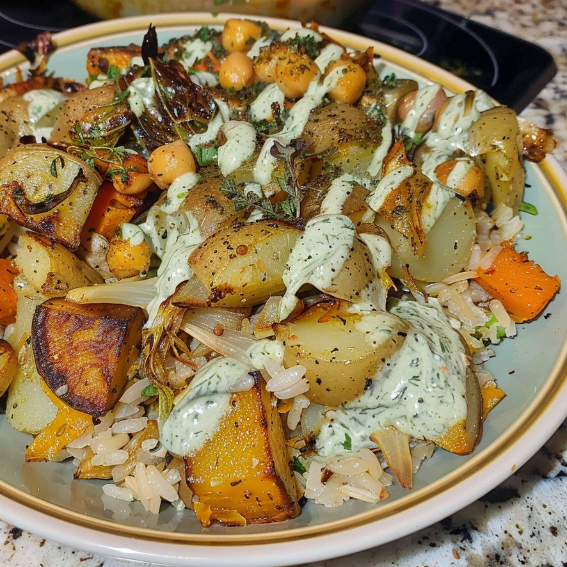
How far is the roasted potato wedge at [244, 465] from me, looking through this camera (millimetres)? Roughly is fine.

224 mm.

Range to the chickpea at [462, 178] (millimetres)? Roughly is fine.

273 mm.

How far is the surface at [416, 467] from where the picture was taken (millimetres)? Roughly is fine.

235 mm.

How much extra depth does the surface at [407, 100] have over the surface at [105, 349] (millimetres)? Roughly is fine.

61 mm.

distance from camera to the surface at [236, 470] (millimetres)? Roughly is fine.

224 mm.

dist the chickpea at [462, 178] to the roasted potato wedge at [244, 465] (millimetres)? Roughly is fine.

112 mm.

